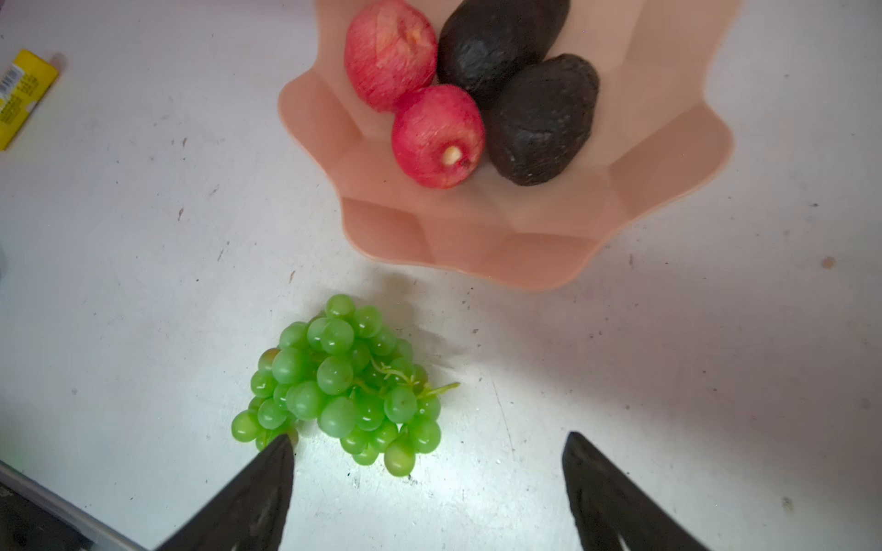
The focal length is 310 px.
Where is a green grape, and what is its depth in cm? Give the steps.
Position in the image: (339, 381)
Edge pixels: (322, 362), (347, 388)
Size in the image = sqrt((347 - 322)^2 + (388 - 362)^2) = 36 px
Actual size: about 1.8 cm
Distance from the camera = focal length * actual size / size in the image = 310 * 1.8 / 36 = 15.5 cm
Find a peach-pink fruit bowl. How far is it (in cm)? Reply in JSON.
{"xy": [477, 233], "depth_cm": 19.5}
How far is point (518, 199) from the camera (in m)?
0.207
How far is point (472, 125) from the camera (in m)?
0.179
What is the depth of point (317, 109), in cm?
19.9
